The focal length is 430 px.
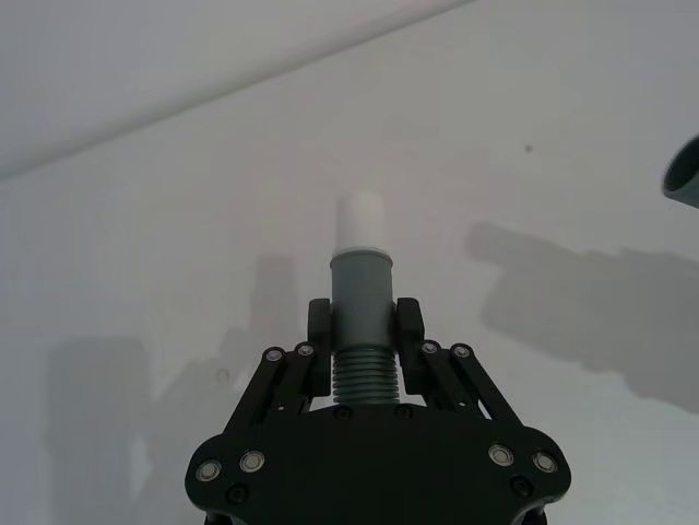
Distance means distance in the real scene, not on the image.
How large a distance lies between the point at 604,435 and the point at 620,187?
0.142 m

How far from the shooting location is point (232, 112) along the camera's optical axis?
0.949 ft

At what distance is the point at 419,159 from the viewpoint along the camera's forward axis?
0.266 meters

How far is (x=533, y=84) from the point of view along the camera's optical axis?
0.288m

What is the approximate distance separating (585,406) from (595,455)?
22mm

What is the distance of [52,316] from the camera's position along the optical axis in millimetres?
223

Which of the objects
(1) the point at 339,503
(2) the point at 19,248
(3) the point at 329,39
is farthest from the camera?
(3) the point at 329,39

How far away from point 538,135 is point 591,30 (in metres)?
0.110

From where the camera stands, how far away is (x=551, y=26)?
1.022 feet

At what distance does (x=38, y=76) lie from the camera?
262 mm

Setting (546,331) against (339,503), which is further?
(546,331)

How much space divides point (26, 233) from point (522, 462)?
0.279m

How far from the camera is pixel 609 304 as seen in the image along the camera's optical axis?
0.739 feet

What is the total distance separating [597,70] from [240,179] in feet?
0.829

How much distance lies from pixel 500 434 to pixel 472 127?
21.9cm

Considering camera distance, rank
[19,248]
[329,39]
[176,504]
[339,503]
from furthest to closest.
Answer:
[329,39]
[19,248]
[176,504]
[339,503]

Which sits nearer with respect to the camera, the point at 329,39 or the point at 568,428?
the point at 568,428

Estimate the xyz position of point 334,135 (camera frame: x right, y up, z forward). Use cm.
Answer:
(-1.1, 7.8, 27.7)

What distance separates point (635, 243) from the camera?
239 mm

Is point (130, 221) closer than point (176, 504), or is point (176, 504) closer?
point (176, 504)

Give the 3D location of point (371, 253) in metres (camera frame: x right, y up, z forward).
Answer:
(0.008, 0.001, 0.159)

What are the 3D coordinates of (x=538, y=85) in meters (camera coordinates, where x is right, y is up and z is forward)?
(0.126, 0.114, 0.288)

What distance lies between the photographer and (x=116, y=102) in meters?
0.292
